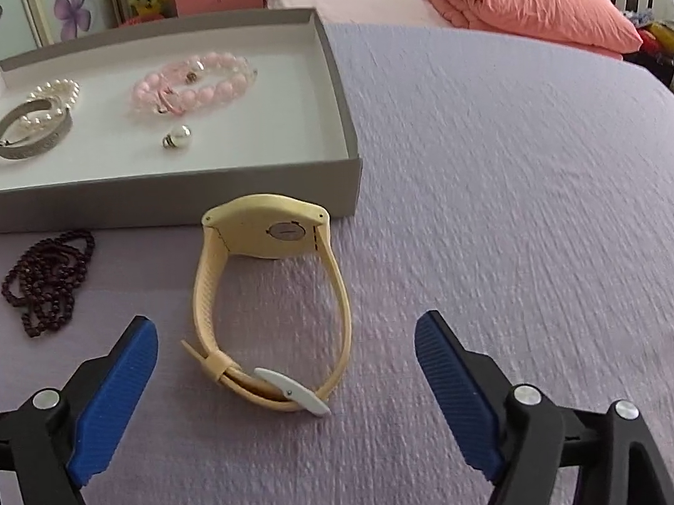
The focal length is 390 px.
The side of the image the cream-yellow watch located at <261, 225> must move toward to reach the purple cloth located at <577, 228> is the right.
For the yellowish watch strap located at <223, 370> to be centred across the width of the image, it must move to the right.
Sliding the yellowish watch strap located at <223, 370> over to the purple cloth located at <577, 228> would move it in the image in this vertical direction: up.
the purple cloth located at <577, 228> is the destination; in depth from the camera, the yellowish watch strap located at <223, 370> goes farther
